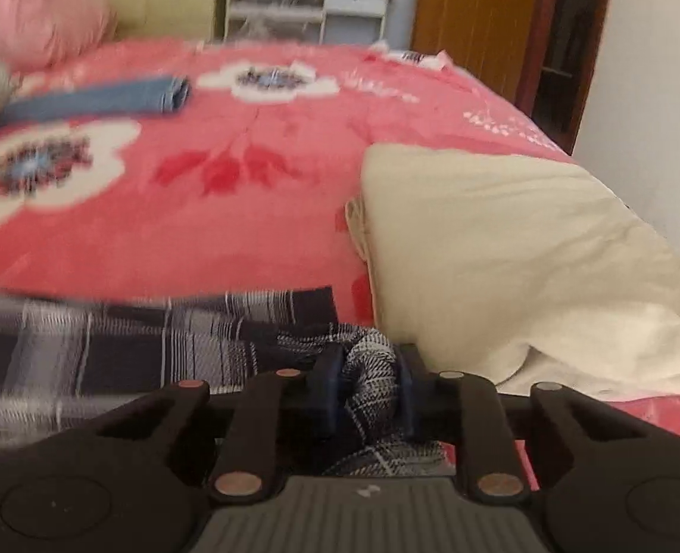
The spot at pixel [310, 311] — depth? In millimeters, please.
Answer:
Roughly 178mm from the viewpoint.
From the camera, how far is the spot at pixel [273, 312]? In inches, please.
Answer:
It's about 6.9in away.
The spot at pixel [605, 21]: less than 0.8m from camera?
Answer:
No
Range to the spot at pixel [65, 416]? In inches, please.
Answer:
Roughly 4.8in from the viewpoint.
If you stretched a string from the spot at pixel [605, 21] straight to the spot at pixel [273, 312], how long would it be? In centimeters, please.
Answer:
It comes to 183.2cm.
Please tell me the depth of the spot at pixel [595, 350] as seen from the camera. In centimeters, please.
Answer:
Roughly 14.2cm from the viewpoint.
